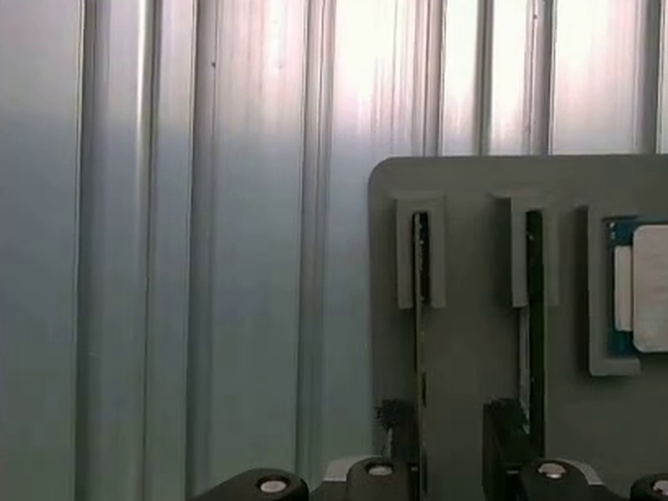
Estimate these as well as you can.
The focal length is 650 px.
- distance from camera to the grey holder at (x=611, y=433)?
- about 22.0cm
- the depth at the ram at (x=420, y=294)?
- about 19.8cm
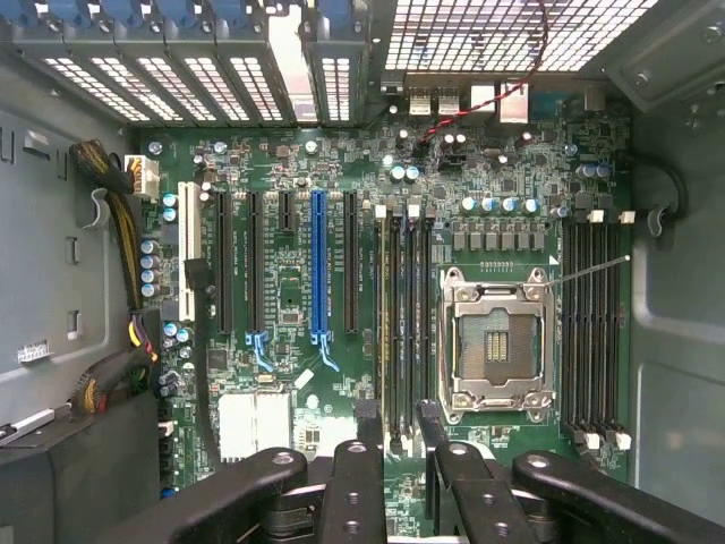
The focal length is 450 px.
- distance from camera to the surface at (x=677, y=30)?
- about 19.2cm
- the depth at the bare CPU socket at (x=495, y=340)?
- about 29.2cm
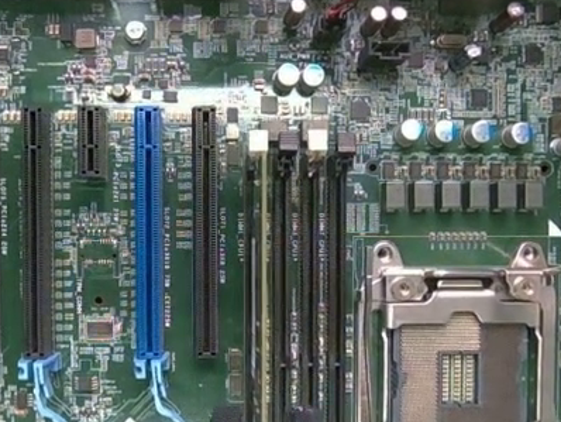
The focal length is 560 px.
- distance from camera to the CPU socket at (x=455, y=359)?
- about 21.3cm
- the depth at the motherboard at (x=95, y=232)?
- about 20.0cm
